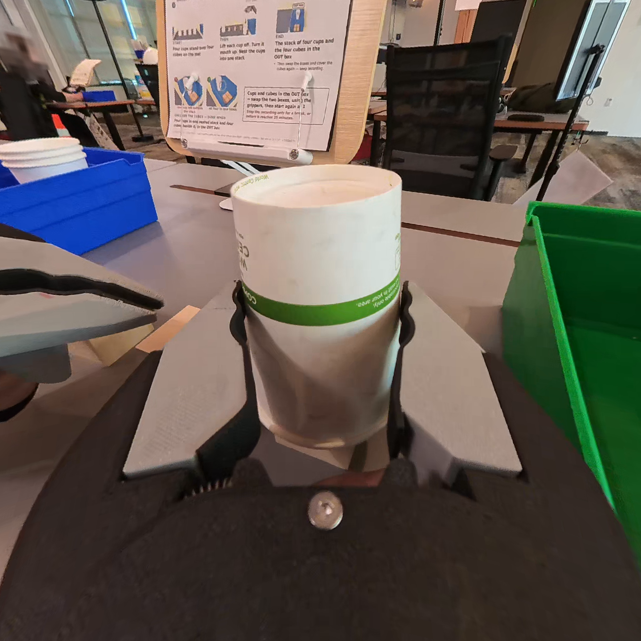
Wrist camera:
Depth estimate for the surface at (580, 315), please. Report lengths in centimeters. 27.7
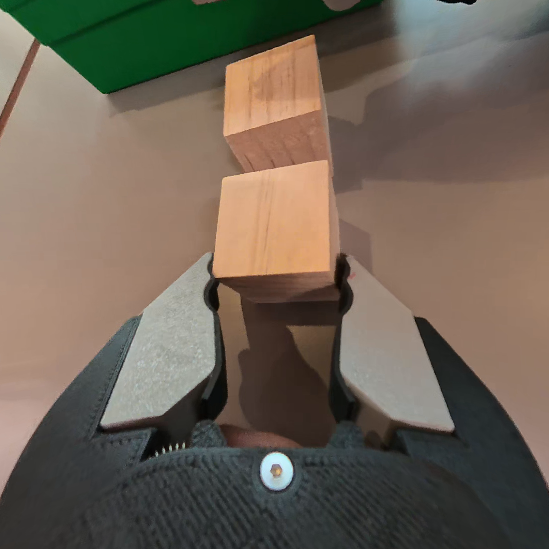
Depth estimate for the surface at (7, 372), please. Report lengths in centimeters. 20.8
